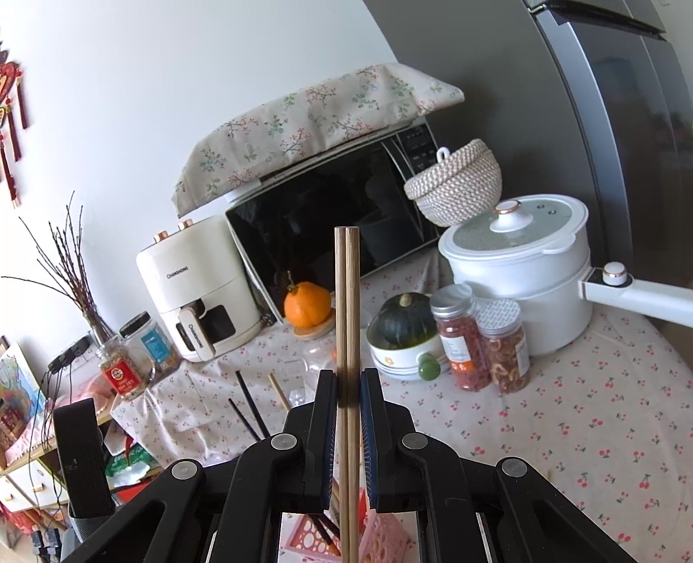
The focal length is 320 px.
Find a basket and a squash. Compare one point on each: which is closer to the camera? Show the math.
Basket: at (458, 188), depth: about 45.1 cm
Squash: at (306, 302), depth: about 50.4 cm
Depths: 45.1 < 50.4
Closer to the camera: basket
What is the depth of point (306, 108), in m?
0.513
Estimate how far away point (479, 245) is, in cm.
40.4
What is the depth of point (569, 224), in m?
0.329
